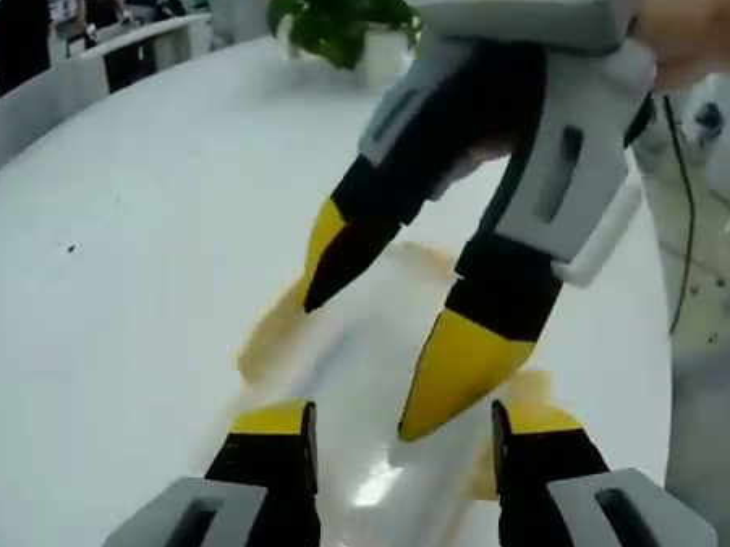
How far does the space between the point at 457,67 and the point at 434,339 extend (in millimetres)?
92

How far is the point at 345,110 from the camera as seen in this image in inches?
19.91

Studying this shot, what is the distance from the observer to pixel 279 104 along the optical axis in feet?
1.714

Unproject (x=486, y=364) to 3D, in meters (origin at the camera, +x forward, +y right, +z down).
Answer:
(0.082, 0.030, 0.024)

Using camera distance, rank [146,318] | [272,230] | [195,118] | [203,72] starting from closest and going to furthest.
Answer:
[146,318]
[272,230]
[195,118]
[203,72]

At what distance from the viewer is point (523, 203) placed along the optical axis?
0.075 metres

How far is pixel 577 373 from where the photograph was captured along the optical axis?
21.9 cm

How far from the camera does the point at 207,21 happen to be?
2135 millimetres

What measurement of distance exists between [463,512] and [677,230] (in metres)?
2.400

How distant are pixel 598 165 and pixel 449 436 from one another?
184mm

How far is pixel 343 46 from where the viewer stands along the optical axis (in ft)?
1.672

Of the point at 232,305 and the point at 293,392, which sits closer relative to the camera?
the point at 293,392

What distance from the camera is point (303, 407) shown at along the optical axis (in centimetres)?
10.3

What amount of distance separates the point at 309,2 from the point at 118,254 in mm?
485

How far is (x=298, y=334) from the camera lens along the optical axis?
0.245 metres

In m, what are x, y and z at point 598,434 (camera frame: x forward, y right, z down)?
(0.184, 0.160, 0.121)

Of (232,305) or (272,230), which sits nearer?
(232,305)

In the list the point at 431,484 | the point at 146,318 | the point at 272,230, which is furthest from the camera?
the point at 272,230

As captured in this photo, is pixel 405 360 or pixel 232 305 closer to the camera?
pixel 405 360

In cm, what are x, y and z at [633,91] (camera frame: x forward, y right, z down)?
(5.6, 6.4, -4.3)

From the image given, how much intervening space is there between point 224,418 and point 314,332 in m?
0.091

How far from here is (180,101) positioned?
559 mm

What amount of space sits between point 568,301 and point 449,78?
0.239 m
